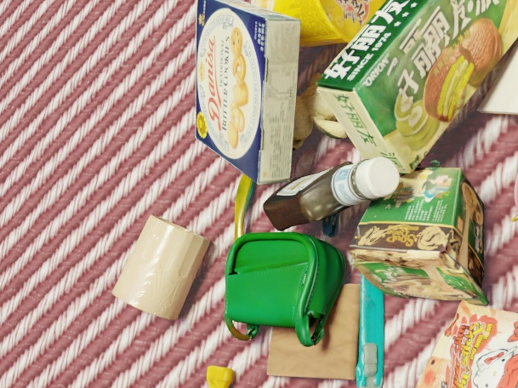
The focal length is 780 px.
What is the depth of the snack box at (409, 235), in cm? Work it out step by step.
Edges: (349, 245), (484, 244)
Real size ~ 13.2 cm
Size in the image = sqrt((484 - 349)**2 + (245 - 244)**2) = 135 px
Depth = focal length * real size / size in the image = 780 * 13.2 / 135 = 76.3 cm
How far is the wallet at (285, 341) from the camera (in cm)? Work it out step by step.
Edges: (347, 283), (347, 380)
Real size ~ 10.4 cm
Size in the image = 380 - 283 = 97 px
Depth = focal length * real size / size in the image = 780 * 10.4 / 97 = 83.6 cm
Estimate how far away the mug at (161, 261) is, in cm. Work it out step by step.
Edges: (180, 226), (141, 311)
Real size ~ 11.4 cm
Size in the image = sqrt((180 - 141)**2 + (311 - 226)**2) = 94 px
Depth = focal length * real size / size in the image = 780 * 11.4 / 94 = 94.6 cm
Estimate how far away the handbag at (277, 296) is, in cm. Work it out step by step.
Edges: (225, 278), (344, 278)
Real size ~ 12.8 cm
Size in the image = 344 - 225 = 119 px
Depth = focal length * real size / size in the image = 780 * 12.8 / 119 = 83.9 cm
